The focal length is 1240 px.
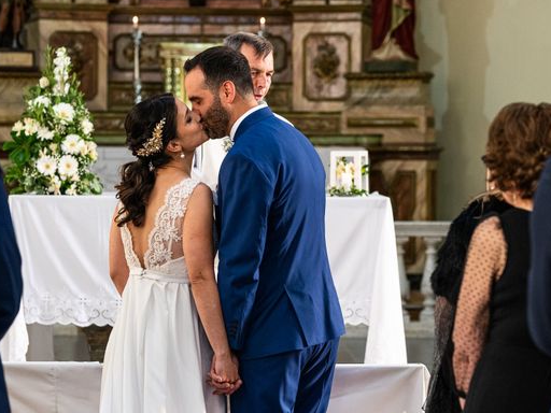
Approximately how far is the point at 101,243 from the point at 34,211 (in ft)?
1.22

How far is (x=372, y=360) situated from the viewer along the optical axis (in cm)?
623

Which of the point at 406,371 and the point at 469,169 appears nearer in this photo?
the point at 406,371

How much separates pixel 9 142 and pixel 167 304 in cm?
309

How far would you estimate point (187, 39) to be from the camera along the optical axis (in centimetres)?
1214

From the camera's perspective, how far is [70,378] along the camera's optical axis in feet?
15.9

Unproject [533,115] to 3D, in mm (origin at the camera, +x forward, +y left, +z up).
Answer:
(2752, -572, 202)

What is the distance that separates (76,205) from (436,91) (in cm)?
684

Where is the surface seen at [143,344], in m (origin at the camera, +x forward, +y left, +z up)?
(3.70, 0.39, -0.41)

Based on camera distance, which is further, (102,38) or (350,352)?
(102,38)

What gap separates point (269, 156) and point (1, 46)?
863cm

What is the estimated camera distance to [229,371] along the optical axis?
3.56 m

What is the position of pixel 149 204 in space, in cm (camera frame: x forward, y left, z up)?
(368, 37, 0)

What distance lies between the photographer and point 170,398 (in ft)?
12.1

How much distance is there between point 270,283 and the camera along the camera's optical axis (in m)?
3.57

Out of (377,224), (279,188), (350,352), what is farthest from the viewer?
(350,352)

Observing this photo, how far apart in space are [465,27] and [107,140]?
3710 mm

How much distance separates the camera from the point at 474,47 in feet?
39.5

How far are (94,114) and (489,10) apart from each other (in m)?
3.89

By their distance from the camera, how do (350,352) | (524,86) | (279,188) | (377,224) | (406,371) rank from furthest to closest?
(524,86) > (350,352) > (377,224) > (406,371) > (279,188)

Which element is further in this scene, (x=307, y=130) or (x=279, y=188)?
(x=307, y=130)

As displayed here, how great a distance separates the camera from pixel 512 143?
275 centimetres

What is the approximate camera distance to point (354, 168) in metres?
6.63
